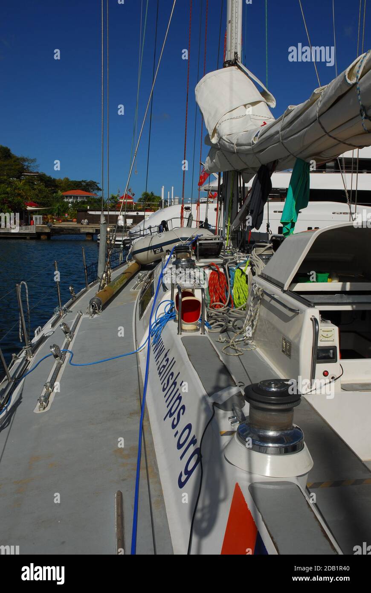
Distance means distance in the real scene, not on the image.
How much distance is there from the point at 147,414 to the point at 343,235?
280cm

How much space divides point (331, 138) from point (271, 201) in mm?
16809

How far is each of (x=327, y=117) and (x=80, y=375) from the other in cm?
393

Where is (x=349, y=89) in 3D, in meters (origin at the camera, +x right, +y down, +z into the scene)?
(1.32, -1.66, 3.31)

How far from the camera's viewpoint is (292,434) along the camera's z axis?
6.36 feet

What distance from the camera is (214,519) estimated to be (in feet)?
7.30

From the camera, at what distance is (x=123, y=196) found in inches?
280

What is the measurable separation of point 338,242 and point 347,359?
1.56 m

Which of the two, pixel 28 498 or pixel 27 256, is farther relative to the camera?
pixel 27 256

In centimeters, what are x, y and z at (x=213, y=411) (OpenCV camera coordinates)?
(19, 77, 278)

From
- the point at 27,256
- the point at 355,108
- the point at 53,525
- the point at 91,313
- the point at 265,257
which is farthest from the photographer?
the point at 27,256

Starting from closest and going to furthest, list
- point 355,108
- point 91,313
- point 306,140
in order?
point 355,108 → point 306,140 → point 91,313

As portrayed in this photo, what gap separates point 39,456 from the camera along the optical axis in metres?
3.46

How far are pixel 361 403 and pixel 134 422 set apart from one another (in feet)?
6.64

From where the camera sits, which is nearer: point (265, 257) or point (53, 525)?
point (53, 525)

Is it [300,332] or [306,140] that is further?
[306,140]

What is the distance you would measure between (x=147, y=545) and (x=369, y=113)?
11.5 ft

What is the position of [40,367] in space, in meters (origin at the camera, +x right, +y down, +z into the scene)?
(-1.94, 0.95, 5.51)

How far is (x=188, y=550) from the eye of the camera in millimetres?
2266

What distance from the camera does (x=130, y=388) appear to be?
15.4 ft

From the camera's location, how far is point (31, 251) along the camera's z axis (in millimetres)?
35531

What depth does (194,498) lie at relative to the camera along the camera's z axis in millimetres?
2537

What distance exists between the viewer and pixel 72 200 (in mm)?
75625
